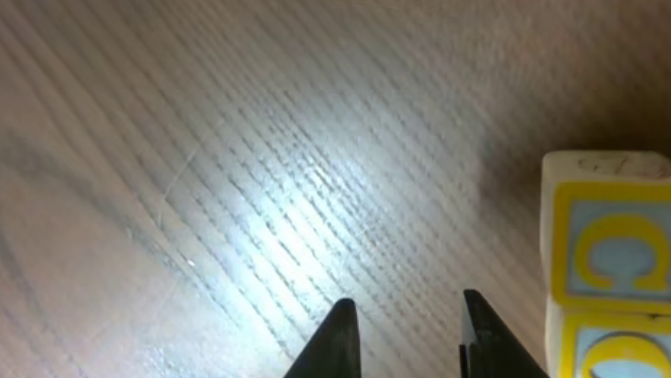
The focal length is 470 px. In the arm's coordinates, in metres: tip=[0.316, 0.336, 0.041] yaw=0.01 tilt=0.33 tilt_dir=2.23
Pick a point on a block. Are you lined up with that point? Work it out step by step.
Block: at (626, 358)
Spot straight below the gripper: (430, 251)
Gap right in the picture ≈ 0.049 m
Gap up in the picture ≈ -0.010 m
Picture right, in the arm's axes = (cos(yaw), sin(yaw)) = (cos(0.01), sin(0.01)) = (1.000, 0.010)
Picture up, in the arm's axes = (-sin(yaw), cos(yaw)) = (-0.010, 1.000)
Move = gap right × picture right + gap up × picture up = 0.049 × (1.000, 0.010) + (-0.010) × (-0.010, 1.000) = (0.049, -0.010) m
Target = tip + move = (0.316, 0.336) + (0.049, -0.010) = (0.365, 0.326) m
Distance to move = √(0.049² + (-0.010)²) = 0.050 m
Lined up (within 0.02 m)? 0.050 ≥ 0.02, so no
